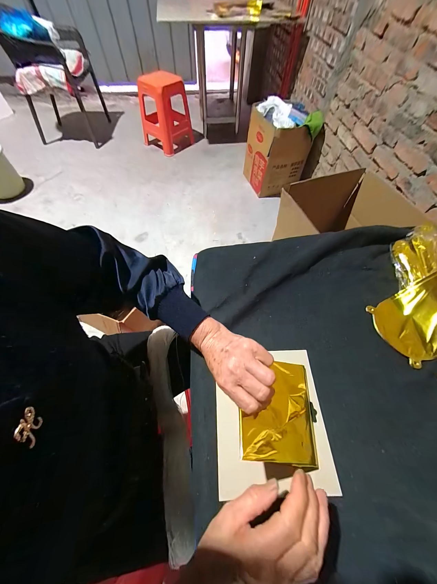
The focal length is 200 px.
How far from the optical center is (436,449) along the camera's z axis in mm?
297

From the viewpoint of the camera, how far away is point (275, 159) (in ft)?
4.673

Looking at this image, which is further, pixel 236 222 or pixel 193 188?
pixel 193 188

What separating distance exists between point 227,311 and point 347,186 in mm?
912

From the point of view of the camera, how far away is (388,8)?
2.915 feet

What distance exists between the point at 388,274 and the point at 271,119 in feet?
4.388

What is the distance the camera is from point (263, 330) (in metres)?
0.393

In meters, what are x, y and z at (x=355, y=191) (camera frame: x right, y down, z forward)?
(0.641, -0.469, 0.953)

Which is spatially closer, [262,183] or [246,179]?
[262,183]

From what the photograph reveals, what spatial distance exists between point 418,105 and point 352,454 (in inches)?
48.43

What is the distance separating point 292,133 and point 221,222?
68.1 cm

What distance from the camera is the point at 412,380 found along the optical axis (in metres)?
0.343

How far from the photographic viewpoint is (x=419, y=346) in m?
0.363

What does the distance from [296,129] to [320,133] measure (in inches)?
9.77

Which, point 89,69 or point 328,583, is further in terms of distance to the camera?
point 89,69

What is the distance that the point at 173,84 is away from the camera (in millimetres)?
1485

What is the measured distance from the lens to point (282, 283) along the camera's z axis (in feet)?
1.419

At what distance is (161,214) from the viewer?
1.549 m

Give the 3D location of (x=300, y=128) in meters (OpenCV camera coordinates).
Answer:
(0.495, -0.981, 1.226)

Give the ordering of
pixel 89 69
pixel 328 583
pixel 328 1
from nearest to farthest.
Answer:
pixel 328 583
pixel 328 1
pixel 89 69

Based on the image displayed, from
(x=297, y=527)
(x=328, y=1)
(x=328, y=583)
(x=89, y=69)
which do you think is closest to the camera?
(x=297, y=527)

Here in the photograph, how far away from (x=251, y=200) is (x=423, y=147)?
101.9cm

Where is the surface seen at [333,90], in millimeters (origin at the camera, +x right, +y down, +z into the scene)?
(731, -1283, 1299)
